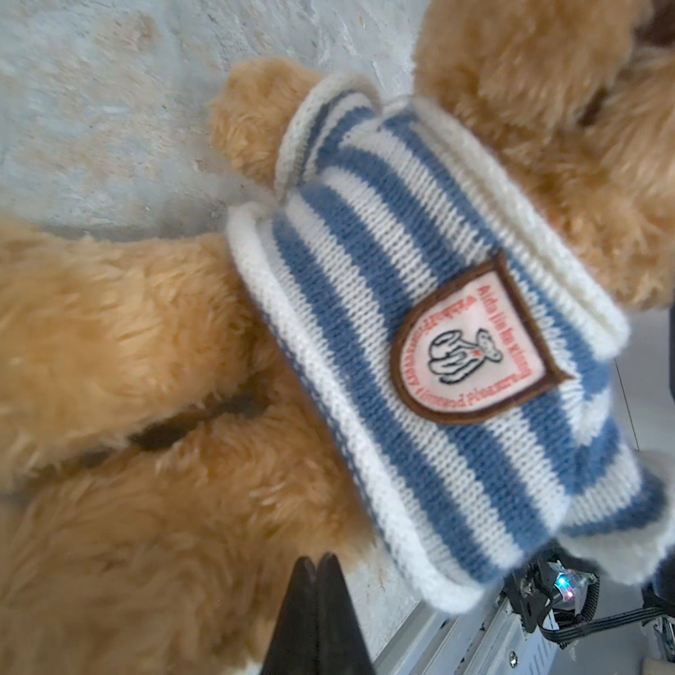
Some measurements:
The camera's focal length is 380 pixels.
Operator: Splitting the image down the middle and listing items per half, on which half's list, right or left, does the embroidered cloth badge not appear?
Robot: left
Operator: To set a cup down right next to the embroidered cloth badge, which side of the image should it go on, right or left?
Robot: right
